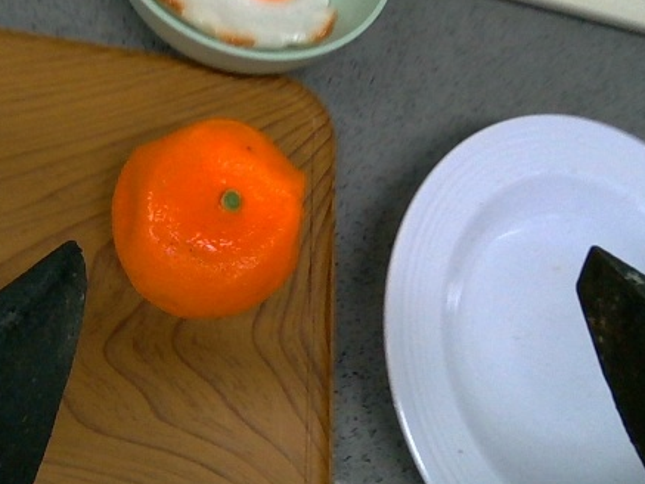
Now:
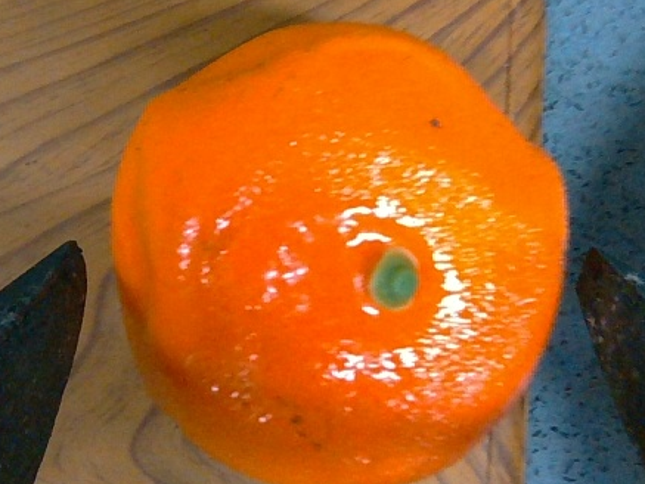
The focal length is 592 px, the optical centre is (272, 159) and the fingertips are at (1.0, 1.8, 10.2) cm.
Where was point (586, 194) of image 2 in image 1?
[366, 234]
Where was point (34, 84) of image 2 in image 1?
[70, 154]
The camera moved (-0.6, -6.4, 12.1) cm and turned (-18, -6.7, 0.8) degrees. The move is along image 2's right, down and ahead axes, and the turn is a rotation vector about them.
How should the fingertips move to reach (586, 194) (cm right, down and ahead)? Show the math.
Same point in image 1: (366, 234)
Lens distortion: small
Corrected for the turn = (366, 234) rotated by (18, 6.7, -0.8) degrees = (440, 44)
Shift in y = 44 - 194 = -150 px
Pixels from centre = 44 - 159 = -115 px
Depth = (focal length * move down - pixels from centre * move ahead) / shift = (592 * (-6.4) - (-115) * 12.1) / (-150) = (-3788.8 - (-1391.5)) / (-150) = -2397.3 / (-150) = 16.0 cm
Right of the camera = (x - centre x) * depth / focal length = (586 - 272) * 16.0 / 592 = 8.5 cm
Down from the camera = (y - centre y) * depth / focal length = (194 - 159) * 16.0 / 592 = 0.9 cm
From the fingertips = (right, down, depth) - fingertips = (8.5, 0.9, 16.0) - (1.0, 1.8, 10.2) = (7.5, -0.9, 5.8) cm
Between the fingers? no
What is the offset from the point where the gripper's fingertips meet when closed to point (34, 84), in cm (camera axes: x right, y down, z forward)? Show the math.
Same point in image 1: (70, 154)
Lens distortion: small
Corrected for the turn = (70, 154) rotated by (18, 6.7, -0.8) degrees = (135, -33)
Shift in y = -33 - 84 = -117 px
Pixels from centre = -33 - 159 = -192 px
Depth = (focal length * move down - pixels from centre * move ahead) / shift = (592 * (-6.4) - (-192) * 12.1) / (-117) = (-3788.8 - (-2323.2)) / (-117) = -1465.6 / (-117) = 12.5 cm
Right of the camera = (x - centre x) * depth / focal length = (34 - 272) * 12.5 / 592 = -5.0 cm
Down from the camera = (y - centre y) * depth / focal length = (84 - 159) * 12.5 / 592 = -1.6 cm
From the fingertips = (right, down, depth) - fingertips = (-5.0, -1.6, 12.5) - (1.0, 1.8, 10.2) = (-6.0, -3.4, 2.3) cm
Between the fingers? no
